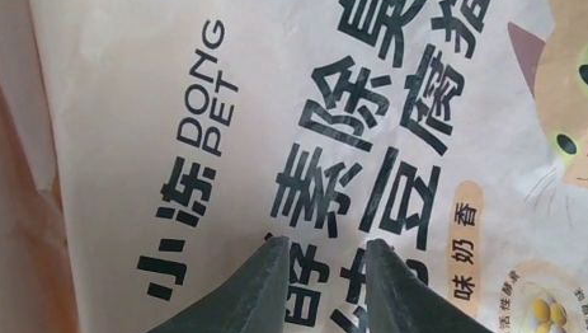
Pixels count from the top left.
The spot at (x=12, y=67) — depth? 12.8 centimeters.
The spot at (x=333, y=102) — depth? 15.0 centimeters.
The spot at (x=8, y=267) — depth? 13.1 centimeters.
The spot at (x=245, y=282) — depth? 10.9 centimeters.
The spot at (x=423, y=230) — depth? 16.4 centimeters.
